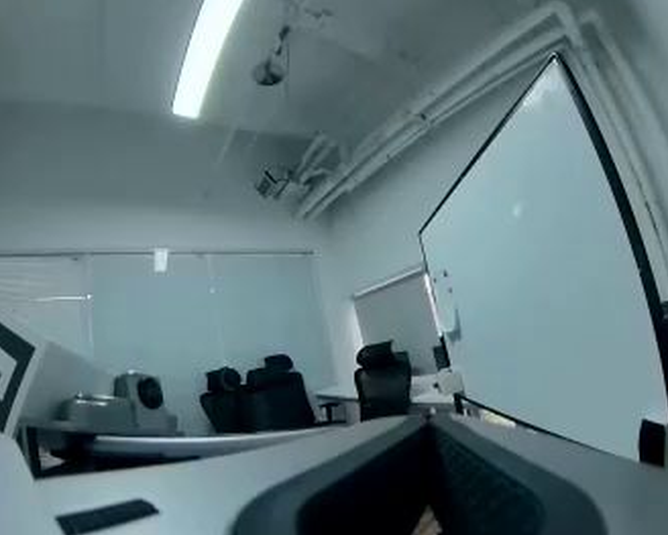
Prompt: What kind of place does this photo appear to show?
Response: It appears to show an office or workroom with desks and chairs.

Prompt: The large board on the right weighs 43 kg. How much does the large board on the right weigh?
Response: The large board on the right weighs 43 kg.

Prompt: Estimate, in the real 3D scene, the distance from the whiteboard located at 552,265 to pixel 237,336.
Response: around 2.81 metres

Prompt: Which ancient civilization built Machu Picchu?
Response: Machu Picchu was built by the Inca civilization.

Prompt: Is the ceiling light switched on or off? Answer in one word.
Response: On

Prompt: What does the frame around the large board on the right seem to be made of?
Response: It seems to be made of dark metal or plastic.

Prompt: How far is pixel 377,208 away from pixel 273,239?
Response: around 1.16 metres

